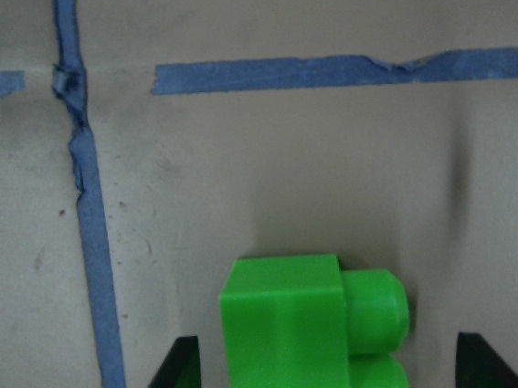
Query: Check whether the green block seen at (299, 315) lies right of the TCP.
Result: Nope
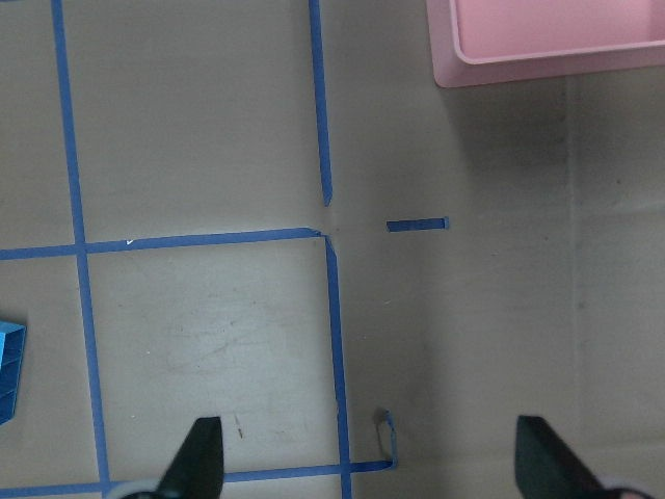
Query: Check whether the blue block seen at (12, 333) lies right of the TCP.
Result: Nope
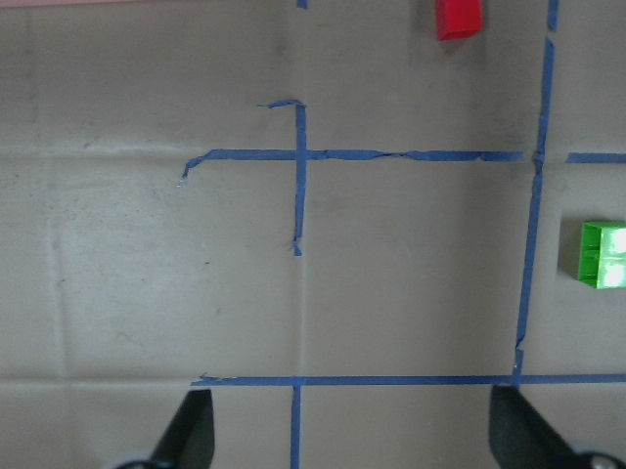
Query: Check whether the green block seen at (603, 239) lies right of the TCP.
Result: Yep
